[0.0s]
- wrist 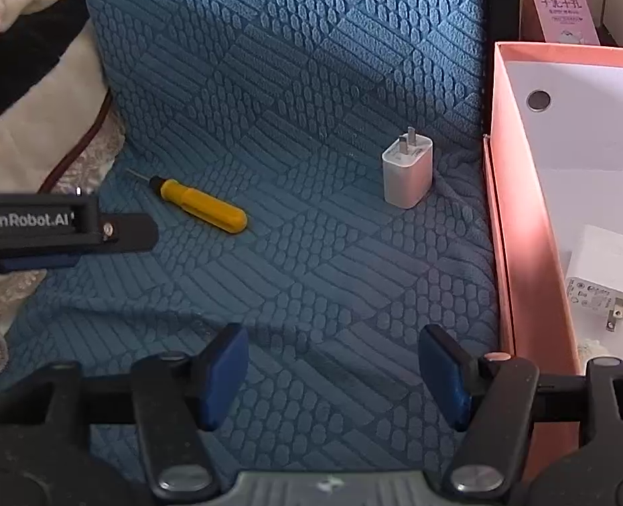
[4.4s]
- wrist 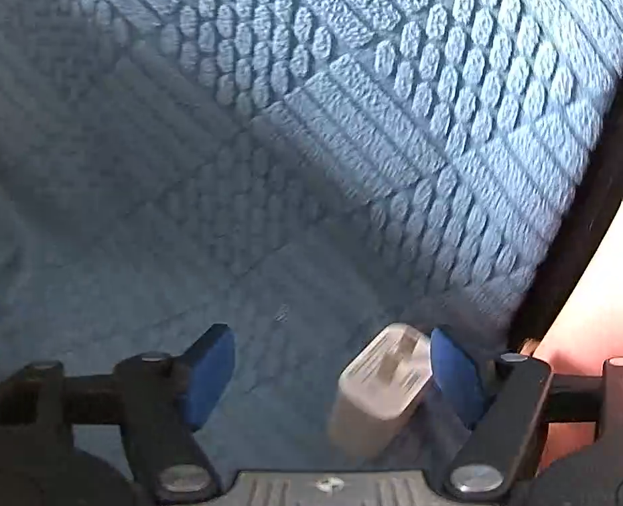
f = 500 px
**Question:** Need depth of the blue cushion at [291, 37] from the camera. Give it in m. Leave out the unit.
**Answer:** 0.177

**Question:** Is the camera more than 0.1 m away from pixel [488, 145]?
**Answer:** yes

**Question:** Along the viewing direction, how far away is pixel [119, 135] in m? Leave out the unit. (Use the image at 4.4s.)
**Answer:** 0.219

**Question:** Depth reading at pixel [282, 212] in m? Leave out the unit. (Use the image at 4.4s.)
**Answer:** 0.225

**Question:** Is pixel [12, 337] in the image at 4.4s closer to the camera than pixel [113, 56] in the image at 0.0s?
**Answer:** yes

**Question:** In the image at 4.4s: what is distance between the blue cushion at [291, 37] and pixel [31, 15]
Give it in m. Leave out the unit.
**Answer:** 0.131

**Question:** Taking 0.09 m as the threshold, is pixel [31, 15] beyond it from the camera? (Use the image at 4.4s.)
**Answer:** yes

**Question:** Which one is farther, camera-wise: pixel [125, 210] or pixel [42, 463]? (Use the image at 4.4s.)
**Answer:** pixel [125, 210]

